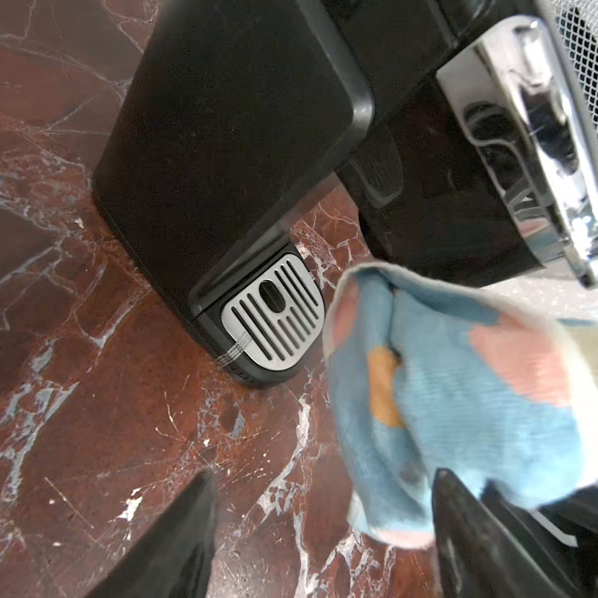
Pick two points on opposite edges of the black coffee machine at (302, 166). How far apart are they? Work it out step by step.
Real size ≈ 24.8 cm
Edge pixels: (110, 226), (575, 83)
Size in the image = √((575 − 110)² + (226 − 83)²) = 486 px
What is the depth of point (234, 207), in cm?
16.9
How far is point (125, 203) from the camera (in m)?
0.210
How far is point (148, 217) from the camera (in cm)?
20.6
